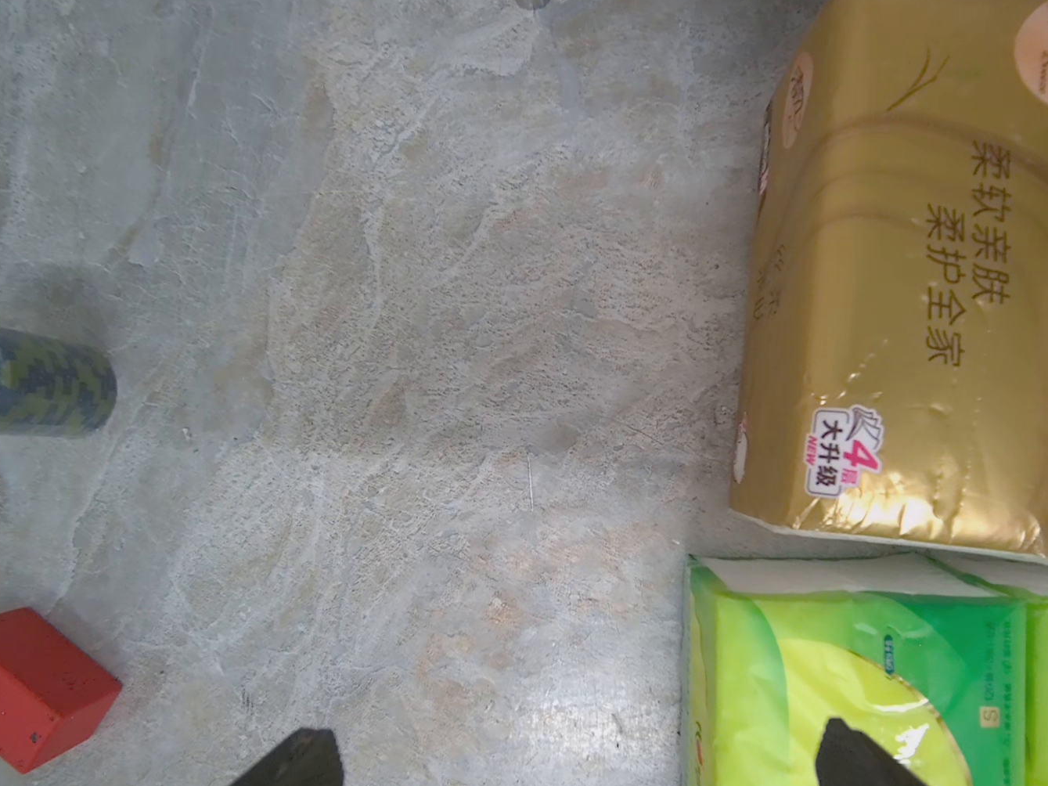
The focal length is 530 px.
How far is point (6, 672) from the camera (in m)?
0.207
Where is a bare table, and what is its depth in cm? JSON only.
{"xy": [419, 365], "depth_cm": 22.7}
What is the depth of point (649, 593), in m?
0.223
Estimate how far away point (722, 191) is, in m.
0.222
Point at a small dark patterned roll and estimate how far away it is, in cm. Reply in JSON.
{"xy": [14, 376], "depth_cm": 19.4}
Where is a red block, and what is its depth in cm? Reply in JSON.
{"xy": [18, 686], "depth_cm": 20.7}
